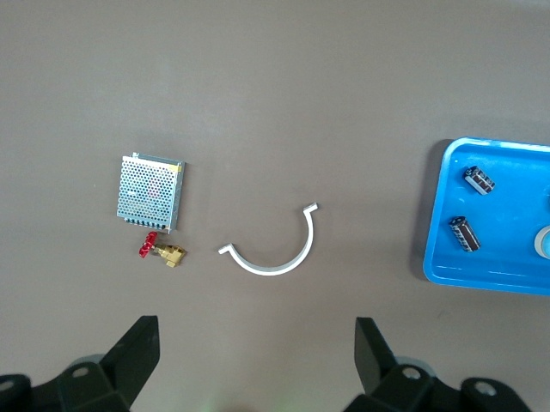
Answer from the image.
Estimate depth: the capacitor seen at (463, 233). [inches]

roughly 23.1 inches

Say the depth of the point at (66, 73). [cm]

roughly 58.8 centimeters

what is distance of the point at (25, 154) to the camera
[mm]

roughly 614 millimeters

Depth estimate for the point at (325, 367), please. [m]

roughly 0.668 meters

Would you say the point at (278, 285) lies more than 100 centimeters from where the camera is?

no

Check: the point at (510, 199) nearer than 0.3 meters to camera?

no

